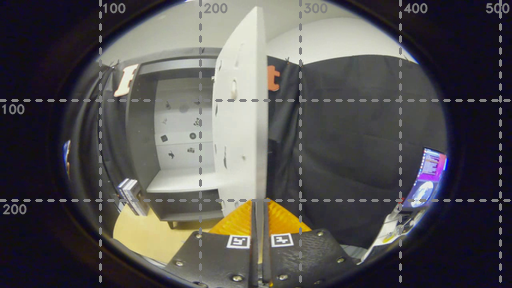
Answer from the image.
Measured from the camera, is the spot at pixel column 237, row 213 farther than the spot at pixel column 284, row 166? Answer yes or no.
no

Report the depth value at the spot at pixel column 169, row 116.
approx. 59.3 cm

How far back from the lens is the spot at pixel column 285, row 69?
approx. 86.5 cm

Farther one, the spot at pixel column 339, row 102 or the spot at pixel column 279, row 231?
the spot at pixel column 339, row 102

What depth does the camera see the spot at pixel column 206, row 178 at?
approx. 56.7 cm

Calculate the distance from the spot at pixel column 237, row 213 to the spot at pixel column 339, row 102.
approx. 87.2 cm

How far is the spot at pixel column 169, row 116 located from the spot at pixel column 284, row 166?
approx. 93.6 cm

